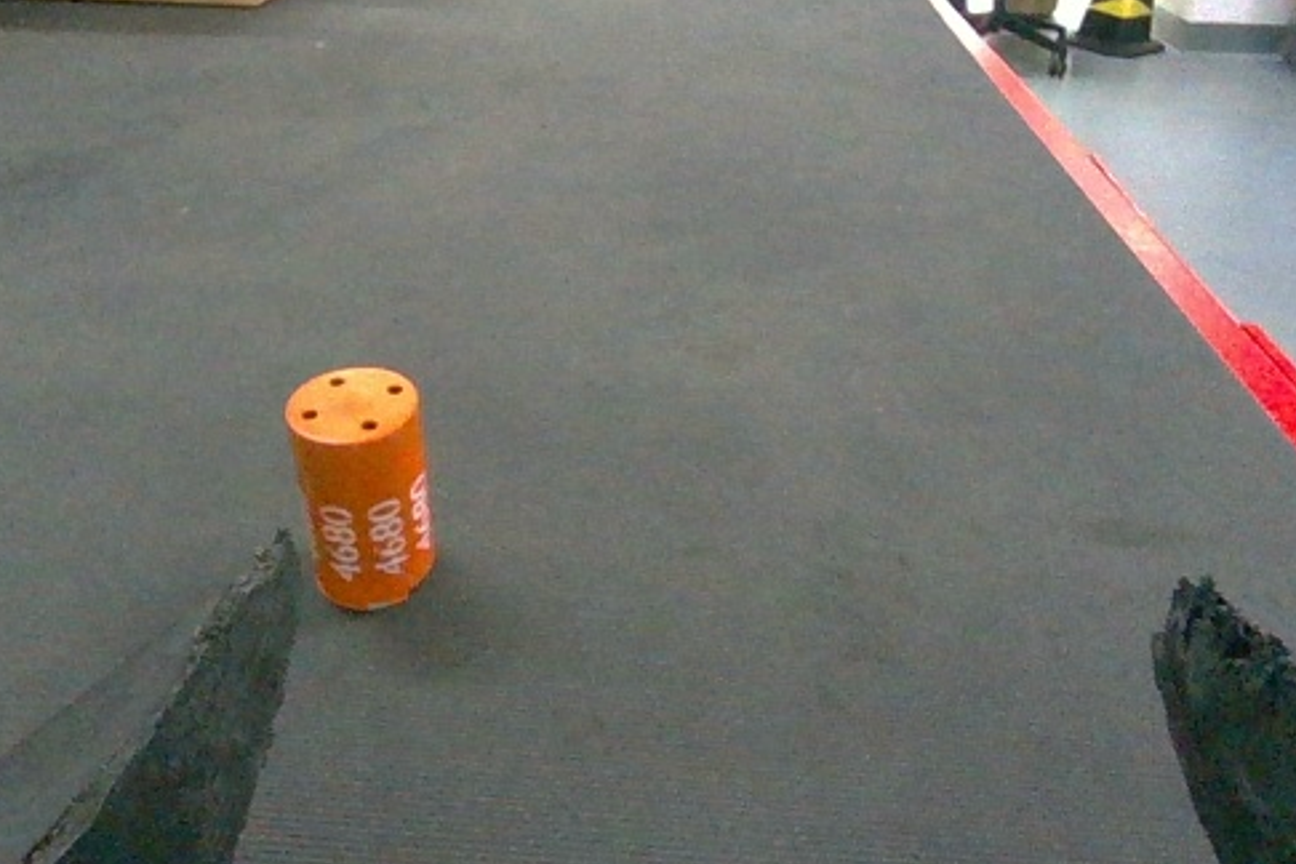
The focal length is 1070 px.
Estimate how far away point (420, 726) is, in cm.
35.2
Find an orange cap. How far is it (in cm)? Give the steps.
Position in the image: (364, 484)
Edges: (344, 370), (391, 606)
Span in pixels = sqrt((391 - 344)^2 + (606 - 370)^2) = 241 px
Real span: about 8.9 cm
Distance = focal length * real span / span in pixels = 1070 * 8.9 / 241 = 39.5 cm
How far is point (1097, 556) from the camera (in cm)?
43.2
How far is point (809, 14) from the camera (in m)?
1.213
